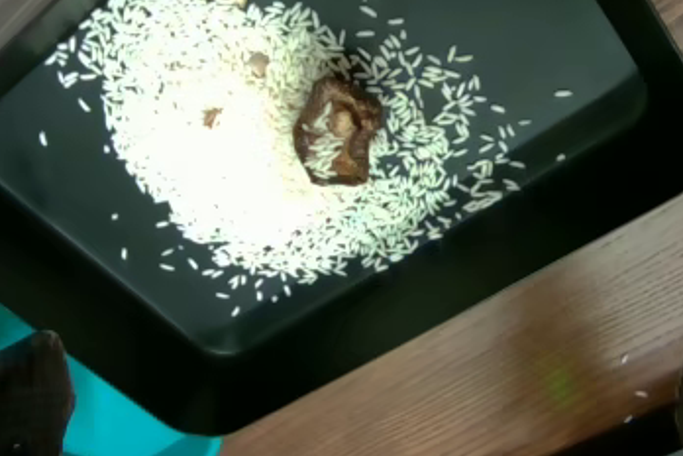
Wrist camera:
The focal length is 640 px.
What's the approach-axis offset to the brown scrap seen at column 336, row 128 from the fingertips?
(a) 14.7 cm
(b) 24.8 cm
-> (a)
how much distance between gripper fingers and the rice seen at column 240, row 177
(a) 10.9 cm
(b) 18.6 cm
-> (b)
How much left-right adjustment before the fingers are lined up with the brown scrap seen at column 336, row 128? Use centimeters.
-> left: 1.4 cm
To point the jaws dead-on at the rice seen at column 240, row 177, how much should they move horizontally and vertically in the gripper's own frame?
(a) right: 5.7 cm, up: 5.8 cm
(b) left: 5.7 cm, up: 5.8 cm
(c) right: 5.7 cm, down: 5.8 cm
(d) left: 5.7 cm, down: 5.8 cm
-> (d)
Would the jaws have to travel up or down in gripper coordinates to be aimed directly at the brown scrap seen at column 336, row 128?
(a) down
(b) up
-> (a)
